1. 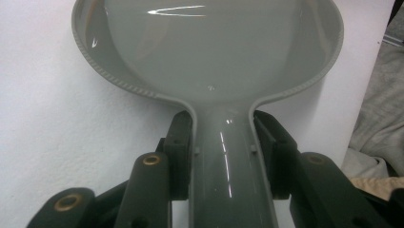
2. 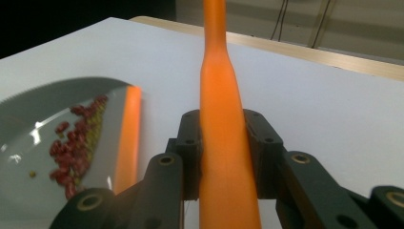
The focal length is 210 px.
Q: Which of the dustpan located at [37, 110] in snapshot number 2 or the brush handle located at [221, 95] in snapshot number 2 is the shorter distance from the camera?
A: The brush handle
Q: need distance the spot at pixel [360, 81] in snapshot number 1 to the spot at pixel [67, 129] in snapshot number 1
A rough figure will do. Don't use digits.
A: Twenty-one centimetres
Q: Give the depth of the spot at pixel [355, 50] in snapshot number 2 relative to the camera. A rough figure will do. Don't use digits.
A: One hundred twenty-one centimetres
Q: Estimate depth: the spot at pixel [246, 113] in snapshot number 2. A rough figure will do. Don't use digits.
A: Eleven centimetres
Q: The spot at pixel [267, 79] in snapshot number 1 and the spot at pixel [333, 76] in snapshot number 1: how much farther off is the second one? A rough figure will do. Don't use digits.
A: Three centimetres
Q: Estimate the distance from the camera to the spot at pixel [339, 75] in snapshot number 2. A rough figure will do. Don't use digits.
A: Thirty-one centimetres
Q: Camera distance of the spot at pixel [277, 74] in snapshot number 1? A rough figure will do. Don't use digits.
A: Fourteen centimetres
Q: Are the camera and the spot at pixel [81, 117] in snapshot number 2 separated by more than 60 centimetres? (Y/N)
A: N
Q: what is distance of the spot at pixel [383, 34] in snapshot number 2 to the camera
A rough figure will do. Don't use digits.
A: One hundred ten centimetres
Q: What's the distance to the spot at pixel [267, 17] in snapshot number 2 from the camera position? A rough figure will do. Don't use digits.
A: One hundred thirty-one centimetres
